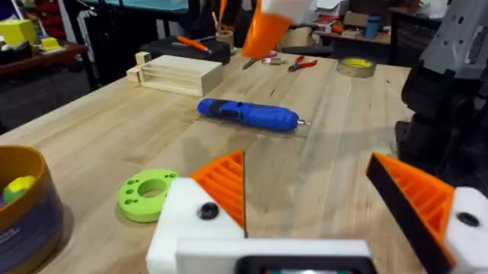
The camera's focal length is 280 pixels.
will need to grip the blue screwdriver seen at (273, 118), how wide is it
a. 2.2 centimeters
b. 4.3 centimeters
b
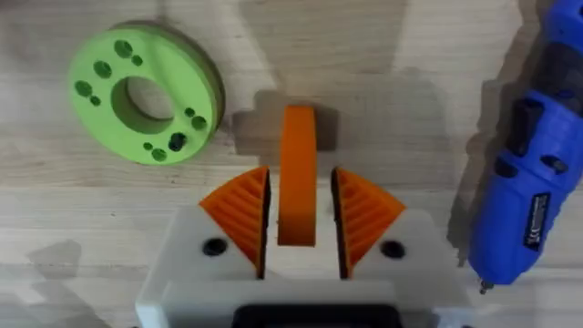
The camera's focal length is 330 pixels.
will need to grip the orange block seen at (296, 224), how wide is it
2.0 centimeters
